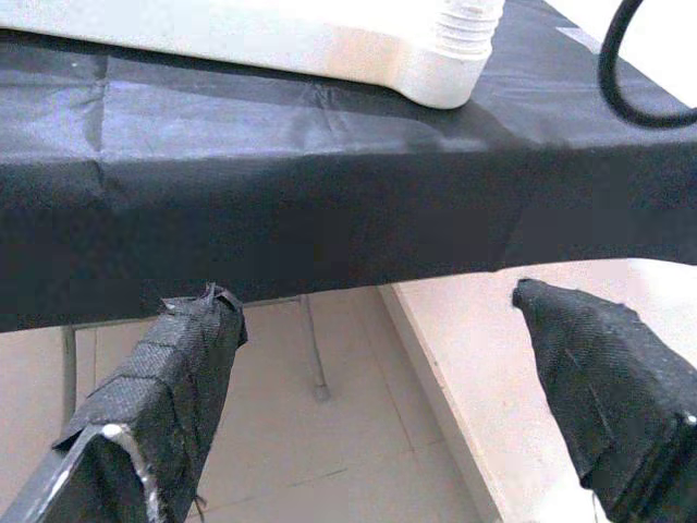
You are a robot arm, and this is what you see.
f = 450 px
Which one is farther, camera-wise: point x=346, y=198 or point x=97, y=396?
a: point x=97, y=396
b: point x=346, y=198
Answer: b
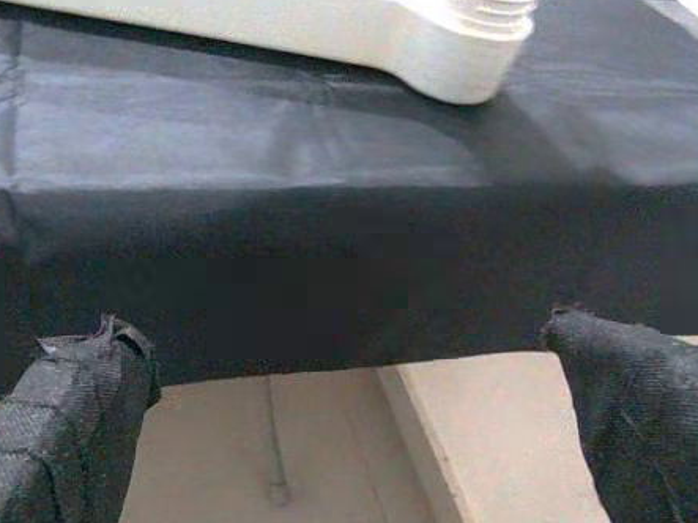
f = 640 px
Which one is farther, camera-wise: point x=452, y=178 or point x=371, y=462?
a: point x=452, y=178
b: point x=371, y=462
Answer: b
